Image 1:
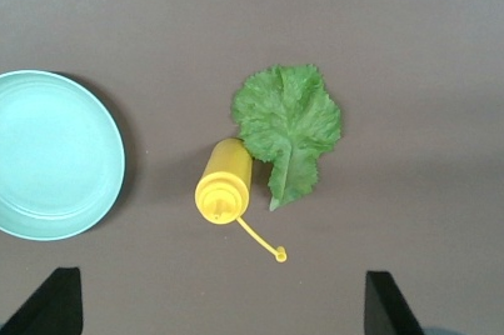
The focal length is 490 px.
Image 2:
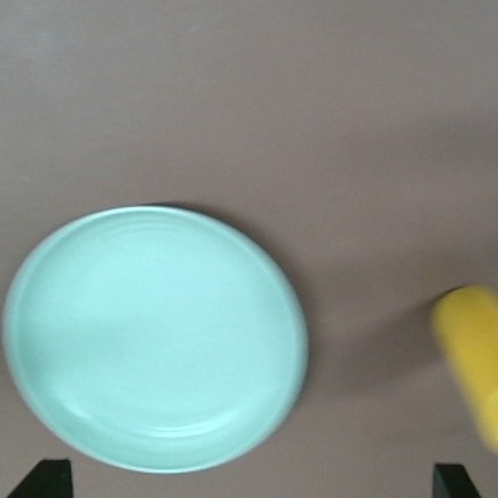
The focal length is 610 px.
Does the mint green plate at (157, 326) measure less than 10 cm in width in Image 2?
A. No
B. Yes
A
